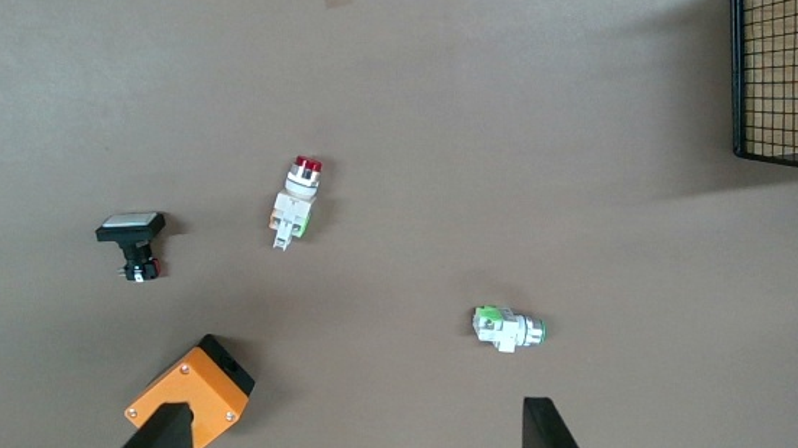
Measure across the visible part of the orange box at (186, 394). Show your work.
True size ≈ 7.3 cm
Endpoints: (166, 371), (220, 434)
Size in the image = sqrt((220 - 166)^2 + (434 - 371)^2) = 83 px
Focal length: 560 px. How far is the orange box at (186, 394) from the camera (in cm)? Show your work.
Distance from the camera = focal length * true size / size in the image = 560 * 7.3 / 83 = 49.3 cm
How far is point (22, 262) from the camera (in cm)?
53.0
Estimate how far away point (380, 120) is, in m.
0.508
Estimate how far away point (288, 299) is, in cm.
53.9
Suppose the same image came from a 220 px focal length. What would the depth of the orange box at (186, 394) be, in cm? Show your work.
Distance from the camera = focal length * true size / size in the image = 220 * 7.3 / 83 = 19.3 cm
